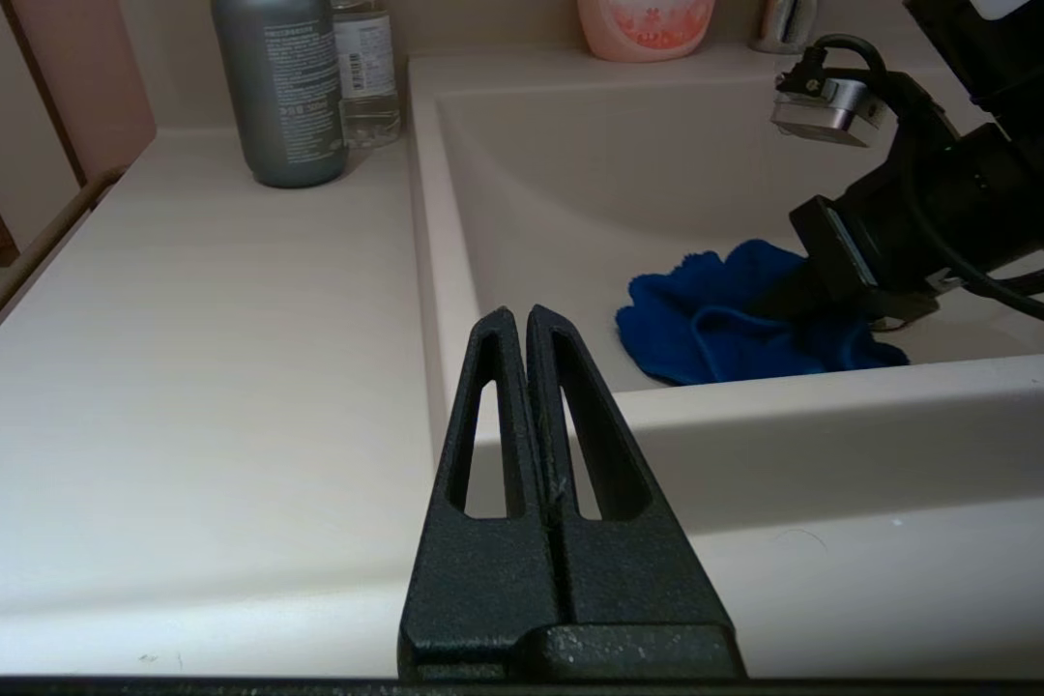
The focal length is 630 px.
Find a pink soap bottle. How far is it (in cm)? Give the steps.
Location: (638, 30)
Opposite edges: (585, 31), (705, 31)
Apparent span = 705 − 585 = 120 px
True span ≈ 9.3 cm
Distance = focal length × true span / apparent span = 630 × 9.3 / 120 = 48.8 cm
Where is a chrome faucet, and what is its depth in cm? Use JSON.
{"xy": [793, 35], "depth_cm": 48.5}
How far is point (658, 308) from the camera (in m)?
0.361
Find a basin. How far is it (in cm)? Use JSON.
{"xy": [603, 167], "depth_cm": 46.2}
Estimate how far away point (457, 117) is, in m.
0.437
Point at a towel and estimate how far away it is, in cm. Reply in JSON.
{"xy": [693, 341], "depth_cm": 33.6}
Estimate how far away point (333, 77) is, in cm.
41.6
